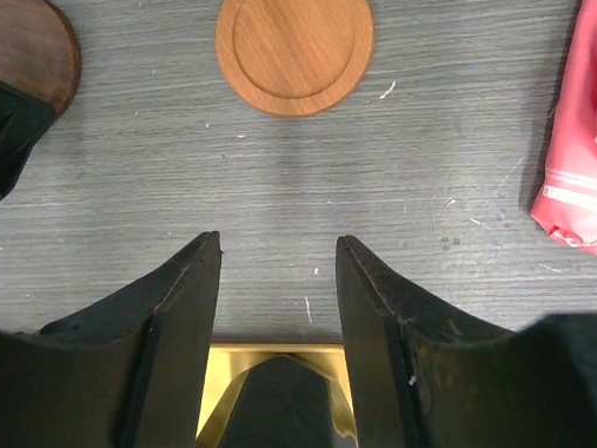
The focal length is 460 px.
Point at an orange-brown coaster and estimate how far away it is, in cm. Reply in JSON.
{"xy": [294, 33], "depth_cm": 25.9}
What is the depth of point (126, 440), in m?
0.069
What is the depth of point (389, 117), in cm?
26.2
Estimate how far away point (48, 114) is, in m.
0.271
